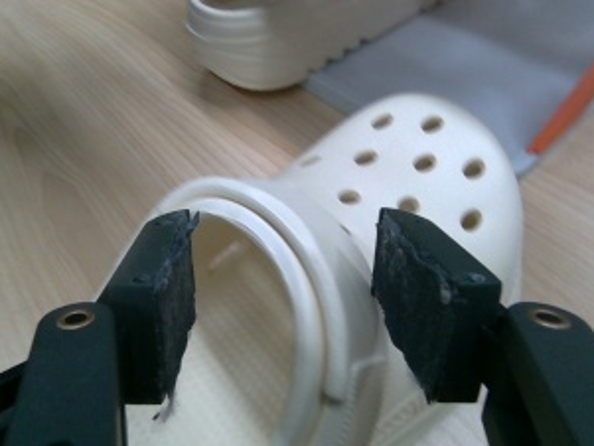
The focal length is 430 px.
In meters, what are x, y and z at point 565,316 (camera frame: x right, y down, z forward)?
(0.041, 0.014, 0.071)

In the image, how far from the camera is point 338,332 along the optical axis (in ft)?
0.328

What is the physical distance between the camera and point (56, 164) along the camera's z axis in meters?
0.261

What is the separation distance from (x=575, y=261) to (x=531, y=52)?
0.472 feet

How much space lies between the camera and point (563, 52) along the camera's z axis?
0.916ft

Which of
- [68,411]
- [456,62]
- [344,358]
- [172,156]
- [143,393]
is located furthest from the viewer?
[456,62]

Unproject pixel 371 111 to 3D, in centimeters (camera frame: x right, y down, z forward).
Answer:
(3.0, -4.6, 18.1)

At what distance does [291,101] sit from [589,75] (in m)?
0.155

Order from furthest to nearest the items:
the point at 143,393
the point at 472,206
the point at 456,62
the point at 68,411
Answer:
the point at 456,62 > the point at 472,206 > the point at 143,393 > the point at 68,411

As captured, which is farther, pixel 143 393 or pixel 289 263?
pixel 289 263

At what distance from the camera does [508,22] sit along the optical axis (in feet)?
0.988

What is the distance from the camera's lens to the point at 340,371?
4.30 inches

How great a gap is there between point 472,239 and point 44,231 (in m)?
0.219

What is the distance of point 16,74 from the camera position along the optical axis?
12.59 inches

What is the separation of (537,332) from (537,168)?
0.664 ft

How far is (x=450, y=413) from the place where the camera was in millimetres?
171

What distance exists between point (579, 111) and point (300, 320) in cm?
19.5

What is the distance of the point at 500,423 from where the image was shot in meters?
0.069

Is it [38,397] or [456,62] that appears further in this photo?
[456,62]

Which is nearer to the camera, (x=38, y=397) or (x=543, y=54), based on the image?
(x=38, y=397)

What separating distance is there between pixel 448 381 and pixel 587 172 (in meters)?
0.211

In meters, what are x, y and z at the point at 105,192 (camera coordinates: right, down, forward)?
(-0.115, -0.018, 0.246)

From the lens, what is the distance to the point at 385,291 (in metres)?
0.097
